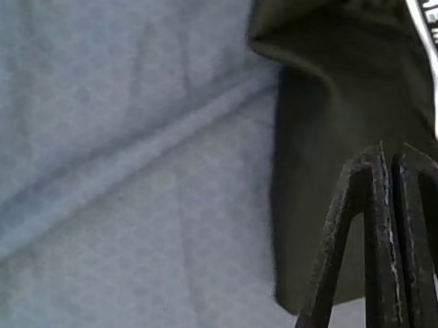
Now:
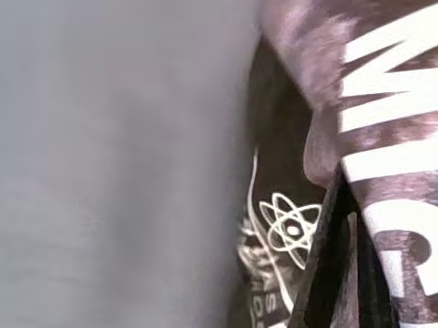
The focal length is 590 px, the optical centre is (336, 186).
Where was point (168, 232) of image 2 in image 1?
out of view
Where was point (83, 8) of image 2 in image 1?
out of view
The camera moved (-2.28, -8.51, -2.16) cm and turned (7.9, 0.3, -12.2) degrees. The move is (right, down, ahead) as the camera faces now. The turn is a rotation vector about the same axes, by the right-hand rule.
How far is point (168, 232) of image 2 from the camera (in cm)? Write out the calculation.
In image 1: out of view, so can't triangulate
Estimated depth ≈ 24.4 cm
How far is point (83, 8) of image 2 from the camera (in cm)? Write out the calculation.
In image 1: out of view, so can't triangulate
Estimated depth ≈ 22.3 cm
